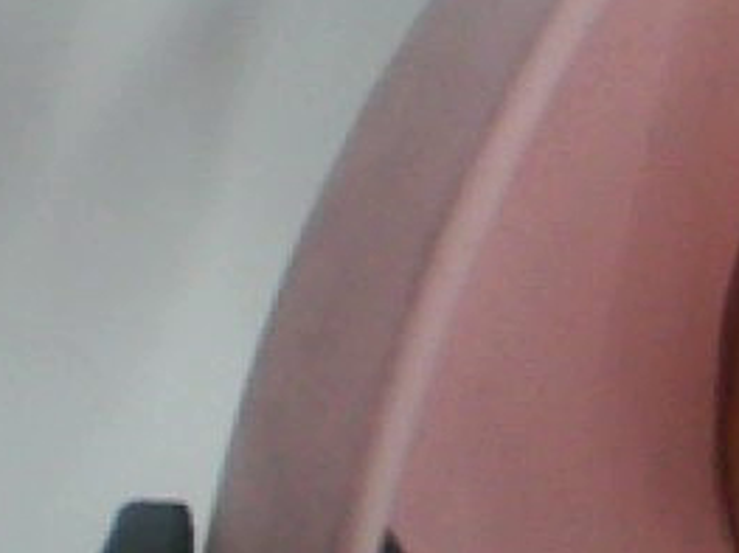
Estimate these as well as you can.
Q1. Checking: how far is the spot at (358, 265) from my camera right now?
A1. 9.6 centimetres

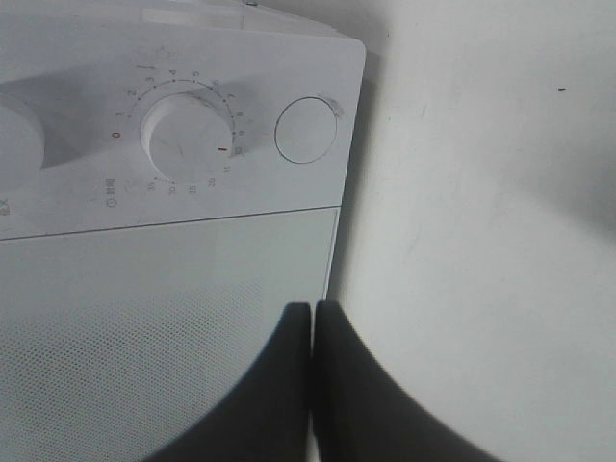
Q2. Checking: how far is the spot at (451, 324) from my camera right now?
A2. 21.0 centimetres

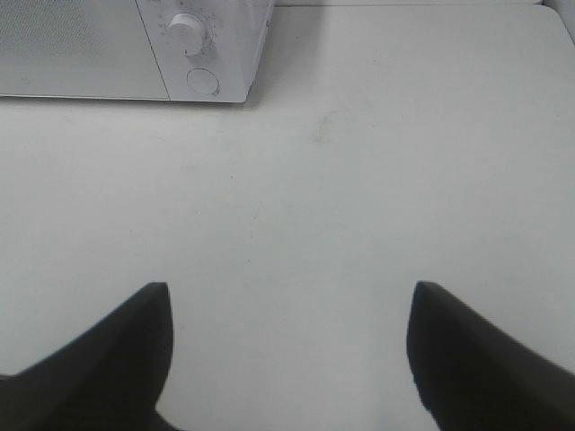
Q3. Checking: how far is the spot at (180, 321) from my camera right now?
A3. 36.4 centimetres

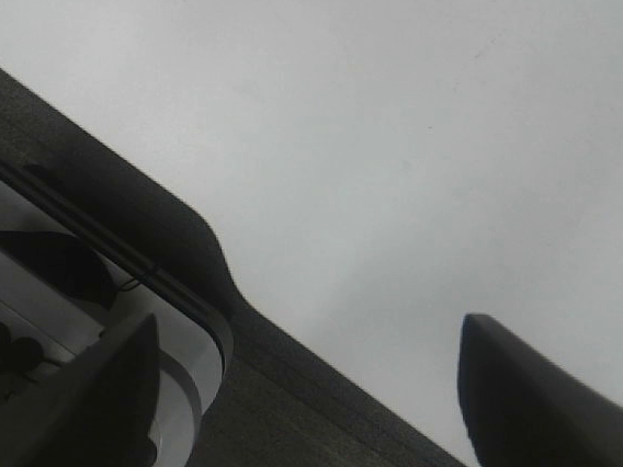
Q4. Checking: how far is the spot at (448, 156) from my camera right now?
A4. 30.0 centimetres

